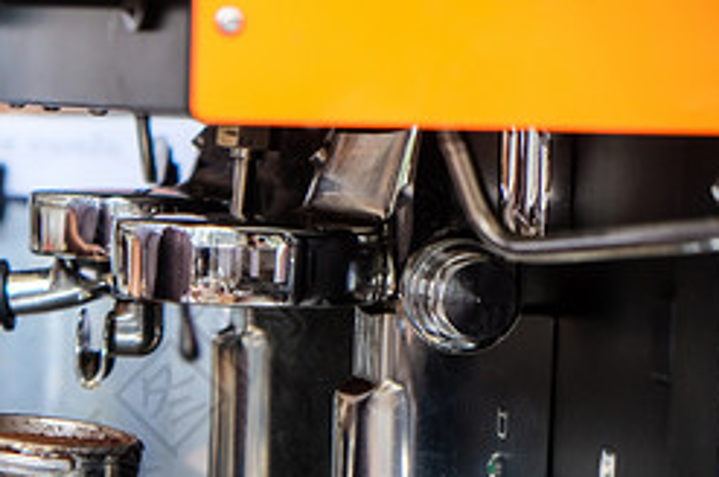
What's the range from the camera to the machine control knob near (458, 298)?
a: 53.2 centimetres b: 186.0 centimetres c: 99.4 centimetres d: 28.4 centimetres
c

